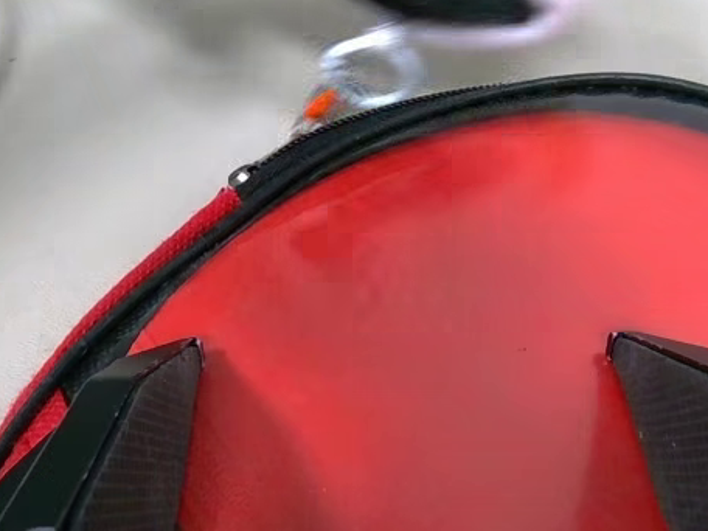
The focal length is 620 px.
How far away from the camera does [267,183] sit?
121mm

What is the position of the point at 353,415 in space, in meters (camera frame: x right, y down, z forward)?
(0.000, 0.024, 0.097)

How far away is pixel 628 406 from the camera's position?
9.8 cm

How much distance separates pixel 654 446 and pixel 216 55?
134 mm

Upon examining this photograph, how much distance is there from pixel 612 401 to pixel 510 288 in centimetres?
2.6

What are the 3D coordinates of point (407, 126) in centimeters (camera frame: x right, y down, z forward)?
(1.1, -2.8, 12.9)

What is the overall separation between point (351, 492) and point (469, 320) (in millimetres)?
36

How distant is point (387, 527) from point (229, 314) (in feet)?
0.145

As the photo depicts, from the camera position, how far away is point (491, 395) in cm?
10.0

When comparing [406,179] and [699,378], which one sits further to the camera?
[406,179]

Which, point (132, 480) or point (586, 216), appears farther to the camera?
point (586, 216)

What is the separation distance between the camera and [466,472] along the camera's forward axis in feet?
0.304

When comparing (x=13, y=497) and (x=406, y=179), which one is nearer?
(x=13, y=497)

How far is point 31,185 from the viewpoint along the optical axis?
0.146 metres

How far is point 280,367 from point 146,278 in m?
0.030

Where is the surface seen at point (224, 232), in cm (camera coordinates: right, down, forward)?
(-2.4, -0.6, 11.5)

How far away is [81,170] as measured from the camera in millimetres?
148

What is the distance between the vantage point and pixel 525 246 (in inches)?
4.52

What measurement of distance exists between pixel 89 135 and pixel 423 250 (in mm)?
93

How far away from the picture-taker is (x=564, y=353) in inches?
4.10

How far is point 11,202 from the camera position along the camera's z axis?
143 mm
